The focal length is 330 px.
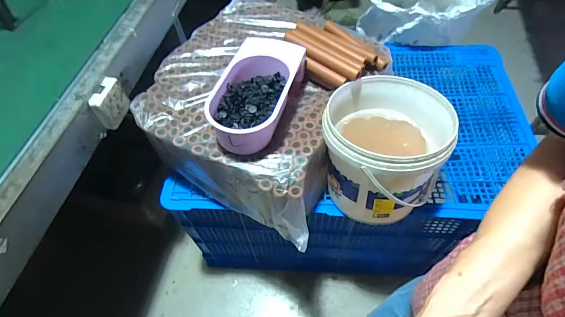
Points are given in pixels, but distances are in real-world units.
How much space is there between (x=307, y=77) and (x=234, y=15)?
0.336m

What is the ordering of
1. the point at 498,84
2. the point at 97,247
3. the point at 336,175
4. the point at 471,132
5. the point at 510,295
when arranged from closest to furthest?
the point at 510,295
the point at 336,175
the point at 471,132
the point at 498,84
the point at 97,247

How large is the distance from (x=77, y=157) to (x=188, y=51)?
37.6 cm

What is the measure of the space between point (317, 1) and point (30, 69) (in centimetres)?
168.7

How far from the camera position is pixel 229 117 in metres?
0.682

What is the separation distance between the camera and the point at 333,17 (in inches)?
81.76

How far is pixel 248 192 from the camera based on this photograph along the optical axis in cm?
70.5

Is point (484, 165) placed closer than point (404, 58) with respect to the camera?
Yes

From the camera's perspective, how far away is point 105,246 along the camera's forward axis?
1.216m

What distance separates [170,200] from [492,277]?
738 millimetres

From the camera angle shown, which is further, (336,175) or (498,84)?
(498,84)

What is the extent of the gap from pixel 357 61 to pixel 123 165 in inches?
39.05

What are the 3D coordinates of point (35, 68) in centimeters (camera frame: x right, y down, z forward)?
(-58.7, -21.4, 79.2)

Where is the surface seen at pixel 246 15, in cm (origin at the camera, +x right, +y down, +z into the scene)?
(-10.4, -41.5, 96.6)

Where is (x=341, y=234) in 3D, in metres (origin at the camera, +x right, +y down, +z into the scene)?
(0.169, 0.217, 0.954)

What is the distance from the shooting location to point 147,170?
135.9 cm

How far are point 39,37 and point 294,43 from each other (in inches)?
24.95

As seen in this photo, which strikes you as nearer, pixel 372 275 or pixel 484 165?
pixel 484 165

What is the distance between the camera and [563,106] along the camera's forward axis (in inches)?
10.86

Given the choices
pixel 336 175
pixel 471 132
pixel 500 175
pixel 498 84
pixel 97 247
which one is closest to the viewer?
pixel 336 175

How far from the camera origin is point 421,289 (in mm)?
769

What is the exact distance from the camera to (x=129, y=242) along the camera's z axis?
1262mm

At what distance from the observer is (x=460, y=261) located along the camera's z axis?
336 millimetres
